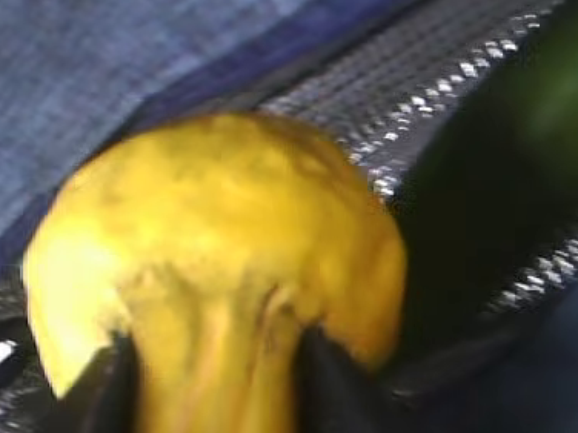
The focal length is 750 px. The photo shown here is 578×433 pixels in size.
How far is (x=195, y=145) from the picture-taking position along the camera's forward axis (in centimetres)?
11.5

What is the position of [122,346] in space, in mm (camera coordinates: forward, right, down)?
(103, -23, 18)

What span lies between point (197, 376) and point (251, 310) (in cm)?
1.2

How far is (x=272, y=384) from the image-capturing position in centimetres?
10.2

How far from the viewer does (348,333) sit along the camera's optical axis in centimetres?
11.5

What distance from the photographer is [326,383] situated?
0.104 m

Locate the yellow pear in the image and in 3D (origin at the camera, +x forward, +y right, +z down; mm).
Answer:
(220, 257), at (105, -10, 6)

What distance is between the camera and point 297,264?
0.108 m

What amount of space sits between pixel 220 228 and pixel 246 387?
2.2cm

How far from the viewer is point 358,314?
0.117 meters

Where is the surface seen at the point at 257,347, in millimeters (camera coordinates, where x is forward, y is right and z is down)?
(102, -4, 18)

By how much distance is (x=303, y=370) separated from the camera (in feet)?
0.350

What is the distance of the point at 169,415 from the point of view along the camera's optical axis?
0.099 metres

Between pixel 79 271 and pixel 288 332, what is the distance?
3.2 cm

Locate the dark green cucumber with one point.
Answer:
[558, 97]
